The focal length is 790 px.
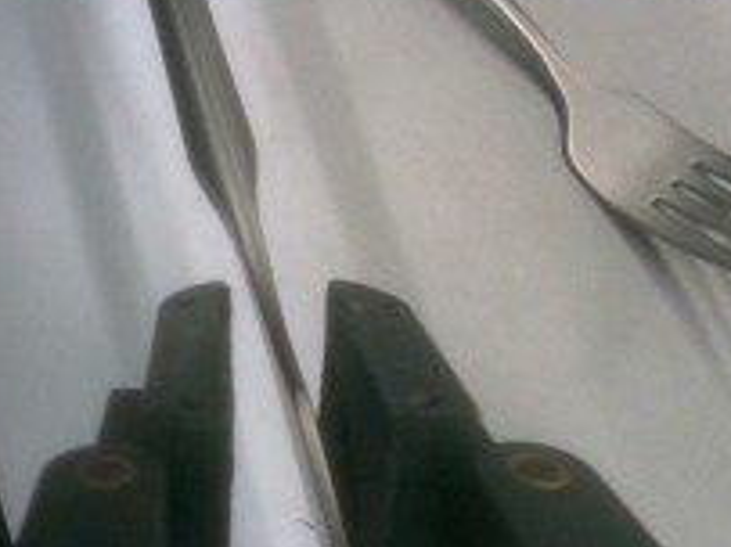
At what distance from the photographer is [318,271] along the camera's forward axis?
0.161 meters

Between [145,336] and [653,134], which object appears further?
[653,134]

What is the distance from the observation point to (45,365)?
14.6 centimetres

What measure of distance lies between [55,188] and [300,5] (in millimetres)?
65

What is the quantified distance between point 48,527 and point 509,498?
3.8cm

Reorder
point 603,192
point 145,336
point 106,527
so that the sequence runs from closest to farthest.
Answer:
point 106,527 < point 145,336 < point 603,192

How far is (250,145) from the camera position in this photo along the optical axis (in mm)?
110

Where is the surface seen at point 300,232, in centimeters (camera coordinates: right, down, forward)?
(-1.4, -0.8, 16.1)

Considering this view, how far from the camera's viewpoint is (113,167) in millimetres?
155

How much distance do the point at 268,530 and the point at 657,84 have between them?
125mm

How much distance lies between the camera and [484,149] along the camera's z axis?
6.80 inches

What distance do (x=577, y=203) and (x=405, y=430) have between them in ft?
0.362

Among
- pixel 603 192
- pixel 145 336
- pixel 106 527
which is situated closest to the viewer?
pixel 106 527

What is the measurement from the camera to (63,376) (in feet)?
0.481

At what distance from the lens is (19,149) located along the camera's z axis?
0.152 metres

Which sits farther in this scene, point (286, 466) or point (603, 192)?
point (603, 192)

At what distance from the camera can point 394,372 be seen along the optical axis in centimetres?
8.4

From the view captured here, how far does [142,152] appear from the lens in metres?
0.157

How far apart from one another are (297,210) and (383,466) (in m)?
0.090

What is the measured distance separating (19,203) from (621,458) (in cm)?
13.1

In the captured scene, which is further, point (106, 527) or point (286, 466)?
point (286, 466)

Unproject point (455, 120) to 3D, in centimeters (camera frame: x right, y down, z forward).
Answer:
(1.8, -3.2, 17.2)

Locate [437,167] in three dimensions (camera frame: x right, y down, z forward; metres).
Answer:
(0.014, -0.022, 0.170)
